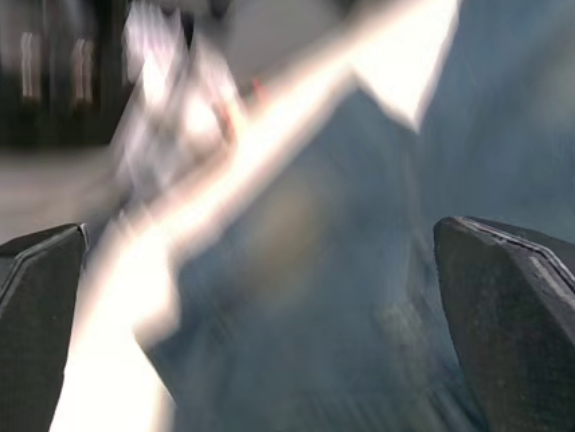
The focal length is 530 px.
For the log: distance between the point at x=210, y=389 and the point at x=572, y=205 in cm? Reply in plain English. The 3D distance between the point at x=210, y=389 and the point at x=572, y=205 comes to 25.9cm.
how far is the point at x=356, y=421 from the point at x=7, y=409 in real life
I need it in cm. Reply in plain English. Between the point at x=7, y=409 and the point at x=356, y=421, the distance is 22.6cm.
How far does the camera sit from the point at x=390, y=423 in cm? Reply in plain English. From the look of it, the point at x=390, y=423 is 24.8cm from the camera.
